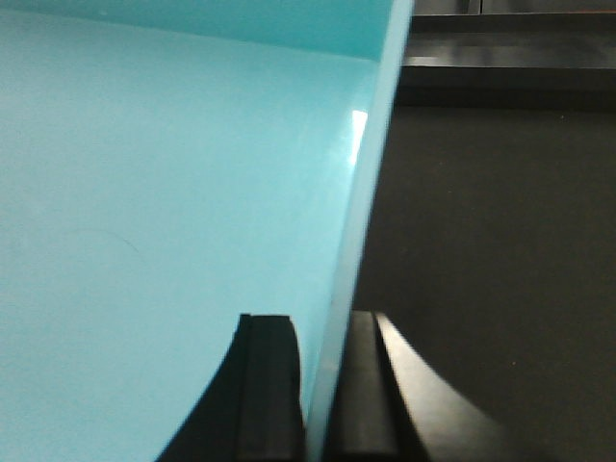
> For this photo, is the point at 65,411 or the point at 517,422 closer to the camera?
point at 65,411
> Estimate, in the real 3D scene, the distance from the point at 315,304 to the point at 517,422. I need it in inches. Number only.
14.5
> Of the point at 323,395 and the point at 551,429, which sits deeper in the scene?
point at 551,429
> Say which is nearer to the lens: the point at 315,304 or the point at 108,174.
point at 315,304
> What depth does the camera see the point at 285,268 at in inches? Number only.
7.8
